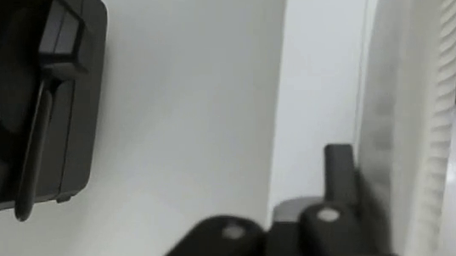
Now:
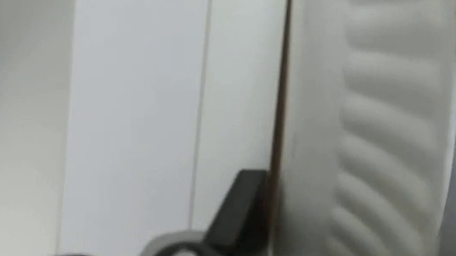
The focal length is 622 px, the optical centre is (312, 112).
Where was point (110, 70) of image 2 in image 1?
[295, 139]
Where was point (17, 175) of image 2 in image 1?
[134, 242]
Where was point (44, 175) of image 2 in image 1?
[156, 241]
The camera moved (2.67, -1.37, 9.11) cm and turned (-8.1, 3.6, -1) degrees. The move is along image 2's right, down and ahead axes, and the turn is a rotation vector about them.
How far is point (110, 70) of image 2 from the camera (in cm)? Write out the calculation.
In image 1: (295, 139)
Lens distortion: small
Corrected for the turn = (295, 139) rotated by (8.1, -3.6, 1) degrees = (256, 50)
Parallax in x = 256 - 110 = 146 px
Pixels from centre = 256 - 312 = -56 px
Depth = (focal length * move right - pixels from centre * move ahead) / parallax = (622 * 2.67 - (-56) * 9.11) / 146 = (1660.74 - (-510.16)) / 146 = 2170.9 / 146 = 14.9 cm
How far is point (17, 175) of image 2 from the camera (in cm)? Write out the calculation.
In image 1: (134, 242)
Lens distortion: small
Corrected for the turn = (134, 242) rotated by (8.1, -3.6, 1) degrees = (93, 150)
Parallax in x = 93 - 17 = 76 px
Pixels from centre = 93 - 312 = -219 px
Depth = (focal length * move right - pixels from centre * move ahead) / parallax = (622 * 2.67 - (-219) * 9.11) / 76 = (1660.74 - (-1995.09)) / 76 = 3655.83 / 76 = 48.1 cm
